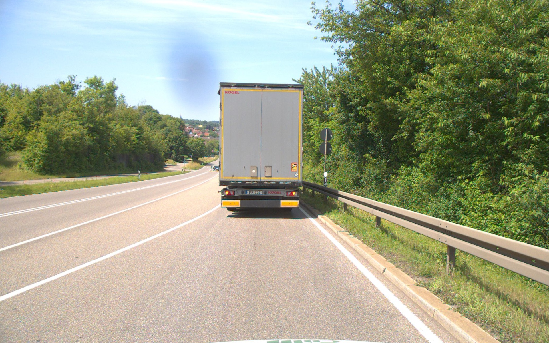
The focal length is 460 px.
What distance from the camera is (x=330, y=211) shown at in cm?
1466

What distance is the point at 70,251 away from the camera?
8.44m

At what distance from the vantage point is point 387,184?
62.3 ft

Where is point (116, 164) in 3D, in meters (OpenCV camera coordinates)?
(-25.07, -0.59, 71.42)

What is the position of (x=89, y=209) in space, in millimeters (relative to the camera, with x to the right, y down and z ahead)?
(-6722, 1381, 16374)

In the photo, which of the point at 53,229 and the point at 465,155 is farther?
the point at 465,155

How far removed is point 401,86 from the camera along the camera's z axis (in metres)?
15.6

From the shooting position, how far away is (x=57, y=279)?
6.30 metres

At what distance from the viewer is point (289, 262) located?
7.48 metres

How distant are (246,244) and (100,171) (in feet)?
191

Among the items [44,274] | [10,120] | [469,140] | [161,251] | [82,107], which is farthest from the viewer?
[10,120]

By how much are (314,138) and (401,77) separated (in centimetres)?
2072

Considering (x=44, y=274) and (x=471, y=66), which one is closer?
(x=44, y=274)

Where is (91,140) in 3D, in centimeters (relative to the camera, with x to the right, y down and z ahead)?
(-2393, -348, 5906)

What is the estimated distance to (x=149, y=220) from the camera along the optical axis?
43.5ft

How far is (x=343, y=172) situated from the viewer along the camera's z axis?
22.7 m

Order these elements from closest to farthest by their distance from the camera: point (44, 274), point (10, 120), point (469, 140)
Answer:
point (44, 274) < point (469, 140) < point (10, 120)

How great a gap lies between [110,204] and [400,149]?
39.0 feet

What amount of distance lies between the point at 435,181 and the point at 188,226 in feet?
23.7

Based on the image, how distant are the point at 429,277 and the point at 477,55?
19.9 feet

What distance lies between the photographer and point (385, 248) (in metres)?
8.11

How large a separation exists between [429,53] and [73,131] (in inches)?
2265

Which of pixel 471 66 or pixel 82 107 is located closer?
pixel 471 66
